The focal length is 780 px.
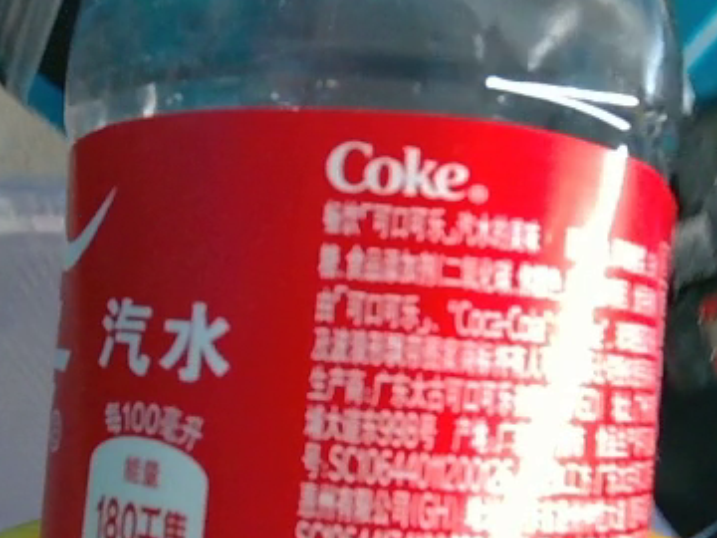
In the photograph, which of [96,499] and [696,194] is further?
[696,194]

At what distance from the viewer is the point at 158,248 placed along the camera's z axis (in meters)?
0.055

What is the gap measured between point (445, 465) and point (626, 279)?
2.1cm

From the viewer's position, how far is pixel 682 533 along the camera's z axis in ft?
2.346

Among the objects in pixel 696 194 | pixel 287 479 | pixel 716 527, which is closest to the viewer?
pixel 287 479

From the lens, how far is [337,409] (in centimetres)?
5.1

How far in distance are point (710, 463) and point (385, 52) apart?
713mm

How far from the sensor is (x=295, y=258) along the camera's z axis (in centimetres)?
5.2

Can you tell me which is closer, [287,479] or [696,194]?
[287,479]

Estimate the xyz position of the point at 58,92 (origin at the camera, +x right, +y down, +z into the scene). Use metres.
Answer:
(-0.303, -0.178, 0.761)

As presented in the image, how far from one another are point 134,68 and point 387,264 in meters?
0.028

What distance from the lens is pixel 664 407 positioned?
2.226 feet

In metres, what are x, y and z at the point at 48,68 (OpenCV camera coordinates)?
(-0.309, -0.200, 0.751)

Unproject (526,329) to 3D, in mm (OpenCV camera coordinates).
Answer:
(11, 4, 54)

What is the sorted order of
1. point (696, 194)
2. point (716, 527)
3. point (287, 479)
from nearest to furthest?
point (287, 479), point (696, 194), point (716, 527)

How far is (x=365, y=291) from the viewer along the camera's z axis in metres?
0.052

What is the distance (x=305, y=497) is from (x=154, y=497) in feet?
0.035

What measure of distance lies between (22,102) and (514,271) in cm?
78.2

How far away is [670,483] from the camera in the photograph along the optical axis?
2.302 feet

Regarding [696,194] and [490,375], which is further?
[696,194]

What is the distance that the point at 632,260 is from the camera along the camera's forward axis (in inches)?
2.38

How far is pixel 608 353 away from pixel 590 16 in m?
0.027

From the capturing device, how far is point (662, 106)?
0.066 m
